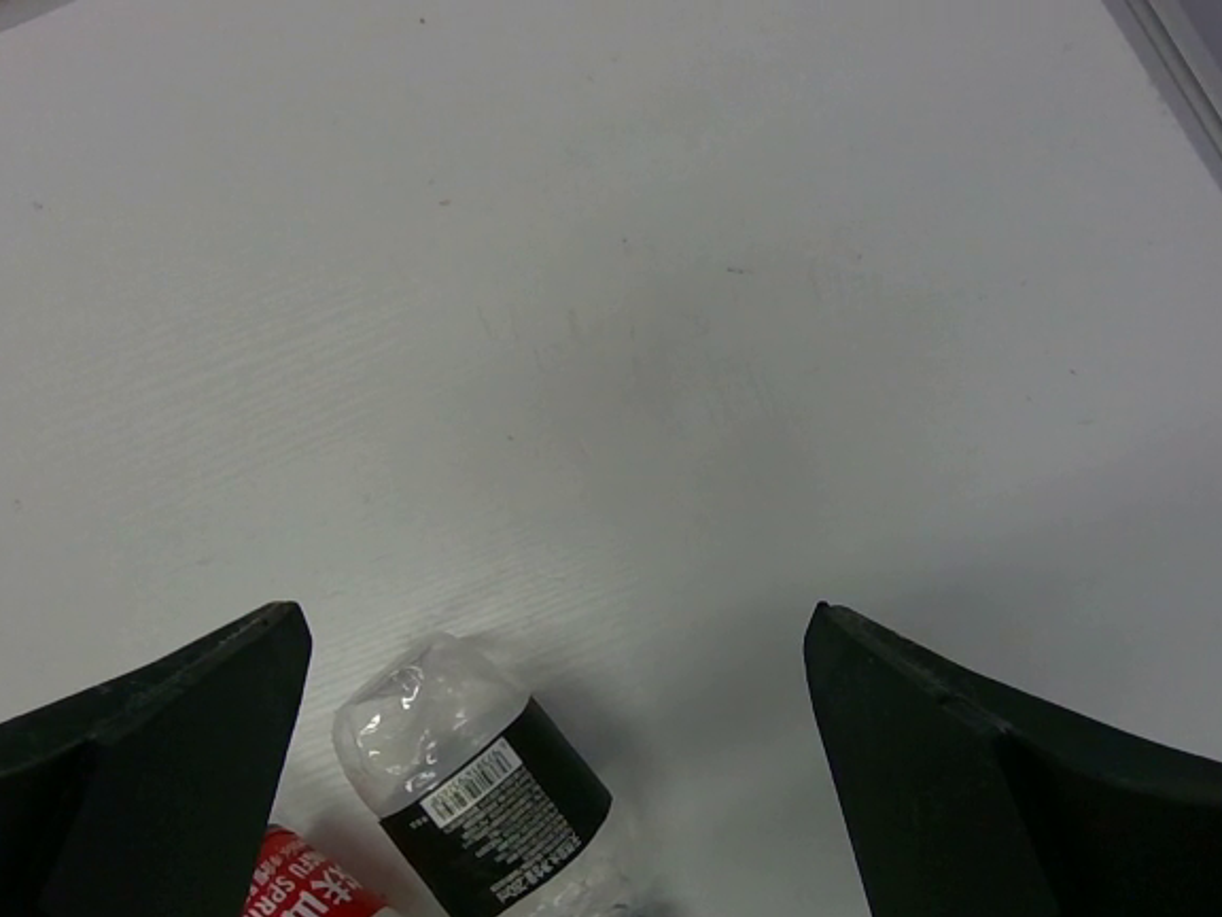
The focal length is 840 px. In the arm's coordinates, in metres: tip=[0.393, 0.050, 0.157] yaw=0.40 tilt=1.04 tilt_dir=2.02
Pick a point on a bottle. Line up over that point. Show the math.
Bottle: pixel (476, 784)
Spot straight below the gripper: (595, 642)
Offset right in the picture ≈ -0.032 m
Offset up in the picture ≈ -0.042 m
Picture right, in the arm's axes = (cos(yaw), sin(yaw)) = (cos(0.40), sin(0.40)) = (0.921, 0.389)
Picture up, in the arm's axes = (-sin(yaw), cos(yaw)) = (-0.389, 0.921)
Move = offset right × picture right + offset up × picture up = -0.032 × (0.921, 0.389) + (-0.042) × (-0.389, 0.921) = (-0.013, -0.051) m
New position = tip + move = (0.393, 0.050) + (-0.013, -0.051) = (0.380, -0.001) m
Length of the move = √((-0.013)² + (-0.051)²) = 0.053 m
Already lined up (within 0.02 m)? 0.053 ≥ 0.02, so no
